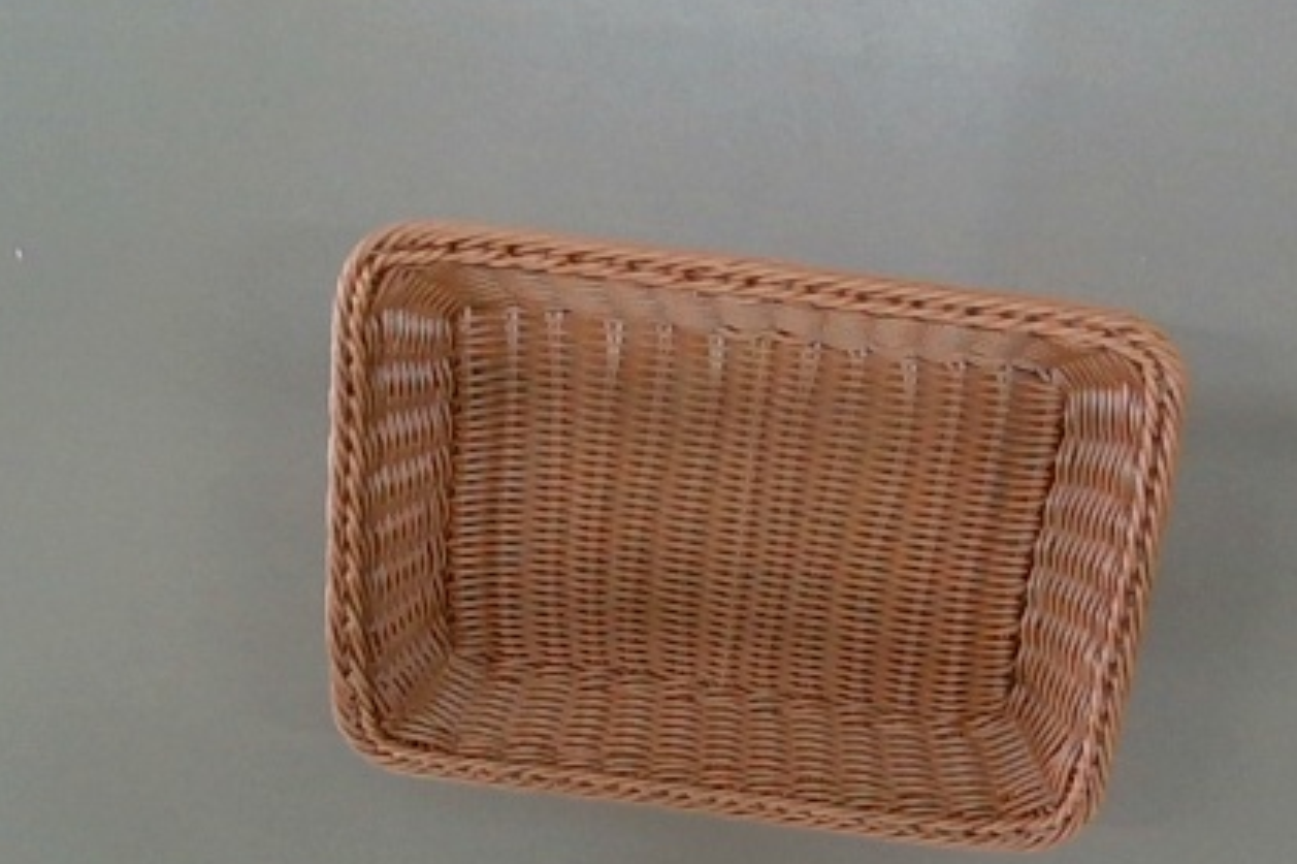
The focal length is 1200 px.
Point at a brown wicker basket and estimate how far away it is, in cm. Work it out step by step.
Pixel: (735, 270)
Opposite edges: (329, 483), (1149, 592)
Apparent size = sqrt((1149 - 329)^2 + (592 - 483)^2) = 827 px
Real size: about 34.3 cm
Depth = focal length * real size / apparent size = 1200 * 34.3 / 827 = 49.8 cm
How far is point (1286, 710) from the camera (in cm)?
57.8
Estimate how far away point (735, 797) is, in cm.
53.0
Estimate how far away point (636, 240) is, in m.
0.531
